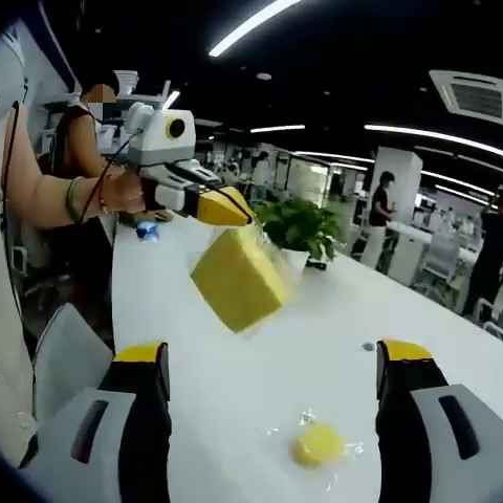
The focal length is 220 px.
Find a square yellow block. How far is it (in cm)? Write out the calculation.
Pixel: (240, 282)
Edge pixels: (216, 239), (263, 318)
Size in pixels = sqrt((263 - 216)^2 + (318 - 239)^2) = 92 px
Actual size: about 8.5 cm
Depth = focal length * actual size / size in pixels = 220 * 8.5 / 92 = 20.3 cm
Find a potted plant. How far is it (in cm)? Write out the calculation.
Pixel: (300, 227)
Edge pixels: (271, 239), (334, 219)
Size in pixels = sqrt((334 - 271)^2 + (239 - 219)^2) = 66 px
Actual size: about 25.3 cm
Depth = focal length * actual size / size in pixels = 220 * 25.3 / 66 = 84.3 cm
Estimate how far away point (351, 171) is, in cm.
532.5
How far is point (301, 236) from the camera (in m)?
0.778
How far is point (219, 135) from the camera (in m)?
5.584
